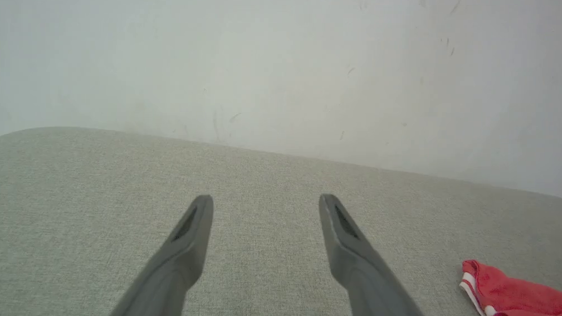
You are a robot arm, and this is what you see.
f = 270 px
(1) What distance separates the pale wall located at (277, 53) from the camera (cm)?
Solution: 49.1
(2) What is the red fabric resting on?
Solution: The red fabric is lying on the grey, textured surface.
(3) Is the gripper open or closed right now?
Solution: It's open.
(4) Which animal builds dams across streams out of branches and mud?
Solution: The beaver.
(5) Tell me how far it is between pixel (519, 104) and the pale wall located at (277, 53). [cm]
Solution: 53.5
(6) Compute the depth difference, pixel (429, 164) minus pixel (95, 268). [cm]
Solution: 45.4
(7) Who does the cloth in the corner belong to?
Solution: The photo can't tell me that.
